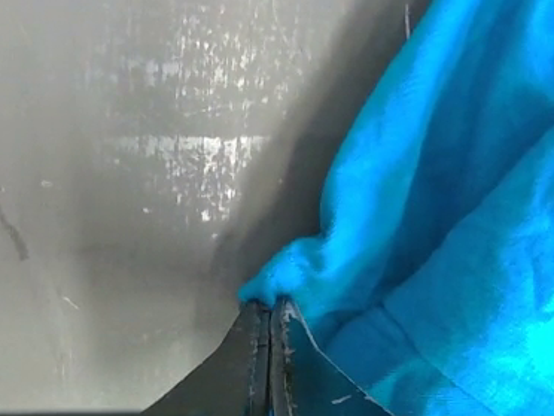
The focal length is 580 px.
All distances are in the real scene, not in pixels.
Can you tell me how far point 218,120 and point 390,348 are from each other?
6.5cm

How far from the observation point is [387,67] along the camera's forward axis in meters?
0.149

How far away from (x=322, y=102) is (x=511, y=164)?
0.046 metres

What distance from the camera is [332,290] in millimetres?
145

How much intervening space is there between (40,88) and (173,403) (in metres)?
0.066

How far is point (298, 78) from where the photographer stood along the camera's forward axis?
0.138m

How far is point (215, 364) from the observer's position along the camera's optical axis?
0.098 m

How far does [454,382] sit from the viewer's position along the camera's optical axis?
12.1cm

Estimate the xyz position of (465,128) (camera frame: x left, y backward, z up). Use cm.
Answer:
(-4.4, -13.9, 1.8)

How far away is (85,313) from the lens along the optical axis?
0.431 ft

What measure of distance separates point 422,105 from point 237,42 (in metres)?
0.046

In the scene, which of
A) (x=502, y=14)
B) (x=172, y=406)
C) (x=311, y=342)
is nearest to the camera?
(x=172, y=406)

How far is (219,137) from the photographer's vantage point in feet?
0.438

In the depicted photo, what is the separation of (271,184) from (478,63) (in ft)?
0.183

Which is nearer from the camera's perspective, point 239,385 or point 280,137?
point 239,385

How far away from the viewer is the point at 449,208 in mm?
142

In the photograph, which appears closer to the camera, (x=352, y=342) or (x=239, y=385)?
(x=239, y=385)

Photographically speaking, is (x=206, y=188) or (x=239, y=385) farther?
(x=206, y=188)

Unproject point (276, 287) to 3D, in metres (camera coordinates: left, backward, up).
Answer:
(0.000, -0.141, -0.019)

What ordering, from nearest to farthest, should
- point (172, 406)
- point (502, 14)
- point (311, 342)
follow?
1. point (172, 406)
2. point (311, 342)
3. point (502, 14)

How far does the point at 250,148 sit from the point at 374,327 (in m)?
0.052

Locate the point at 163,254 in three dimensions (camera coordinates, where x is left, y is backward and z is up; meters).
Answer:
(0.027, -0.136, -0.011)

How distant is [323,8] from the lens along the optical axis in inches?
5.31
